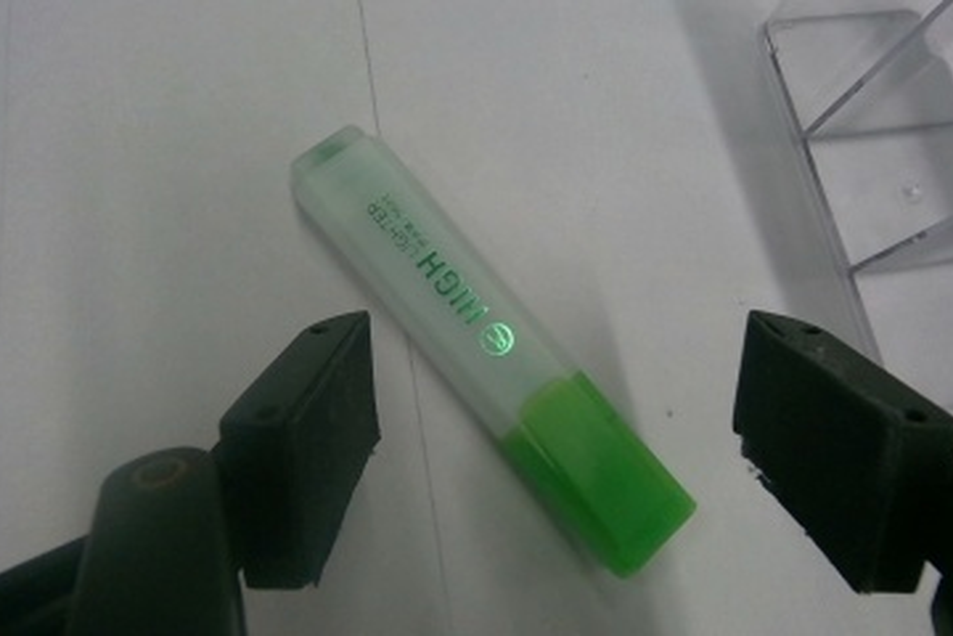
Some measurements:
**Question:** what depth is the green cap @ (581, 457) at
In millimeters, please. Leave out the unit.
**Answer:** 122

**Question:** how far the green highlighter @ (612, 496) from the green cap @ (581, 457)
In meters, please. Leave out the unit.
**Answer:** 0.011

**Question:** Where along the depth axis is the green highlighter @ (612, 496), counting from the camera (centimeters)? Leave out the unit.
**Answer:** 12.1

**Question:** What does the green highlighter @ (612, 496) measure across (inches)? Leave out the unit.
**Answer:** 0.9

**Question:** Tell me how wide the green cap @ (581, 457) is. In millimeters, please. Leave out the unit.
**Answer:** 24

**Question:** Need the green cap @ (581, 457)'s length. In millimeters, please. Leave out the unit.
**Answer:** 41

